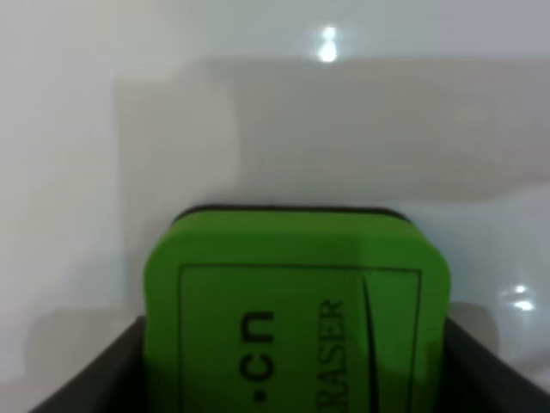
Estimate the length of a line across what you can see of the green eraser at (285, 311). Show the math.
Physical size ~ 5.3 cm
Edge pixels: (147, 311), (446, 311)
Size in pixels = 446 - 147 = 299 px
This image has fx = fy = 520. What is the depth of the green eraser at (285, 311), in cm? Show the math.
Distance = focal length * physical size / size in pixels = 520 * 5.3 / 299 = 9.2 cm
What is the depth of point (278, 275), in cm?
9.2
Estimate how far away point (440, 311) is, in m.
0.094
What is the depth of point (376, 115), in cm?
10.0
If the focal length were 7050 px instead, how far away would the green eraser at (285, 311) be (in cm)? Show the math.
Distance = focal length * physical size / size in pixels = 7050 * 5.3 / 299 = 125.0 cm
